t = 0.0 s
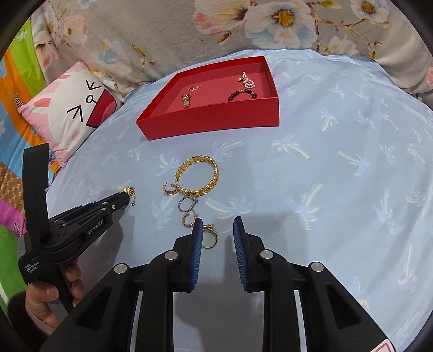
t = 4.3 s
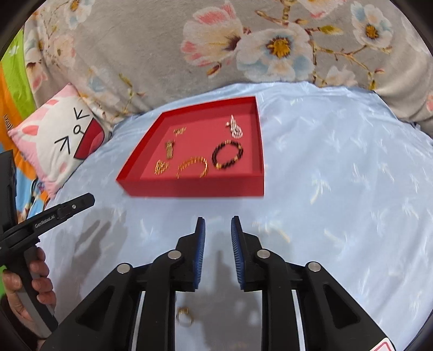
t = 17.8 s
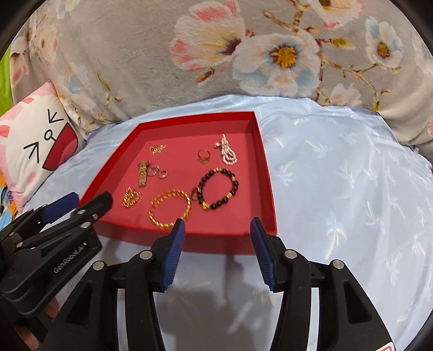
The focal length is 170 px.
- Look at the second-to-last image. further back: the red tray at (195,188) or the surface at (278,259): The red tray at (195,188)
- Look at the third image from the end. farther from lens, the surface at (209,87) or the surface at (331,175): The surface at (209,87)
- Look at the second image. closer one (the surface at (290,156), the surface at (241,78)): The surface at (290,156)
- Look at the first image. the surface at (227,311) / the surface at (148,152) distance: 0.26 m
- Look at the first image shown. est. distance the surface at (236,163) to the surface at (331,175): 0.12 m
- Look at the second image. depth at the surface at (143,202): 0.27 m
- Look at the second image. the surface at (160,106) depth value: 0.52 m
